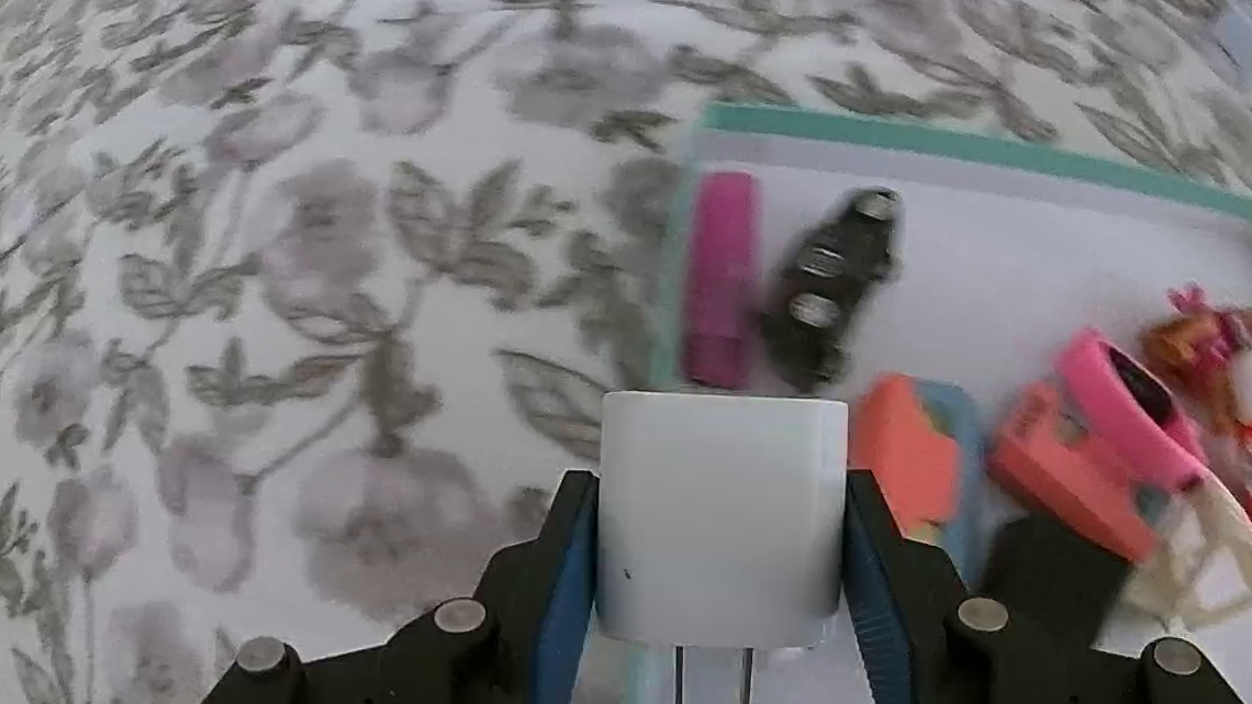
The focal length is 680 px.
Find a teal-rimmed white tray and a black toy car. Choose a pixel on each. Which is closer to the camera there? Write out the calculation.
Teal-rimmed white tray: at (1002, 153), depth ≈ 24.3 cm
Black toy car: at (833, 286), depth ≈ 20.4 cm
Comparison: 20.4 < 24.3
Closer to the camera: black toy car
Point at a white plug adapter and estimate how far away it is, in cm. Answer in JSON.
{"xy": [720, 517], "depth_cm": 10.3}
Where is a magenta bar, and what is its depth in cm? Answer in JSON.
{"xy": [720, 275], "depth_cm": 22.9}
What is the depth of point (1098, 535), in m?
0.185
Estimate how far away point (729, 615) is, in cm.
9.7
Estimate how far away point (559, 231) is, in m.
0.248
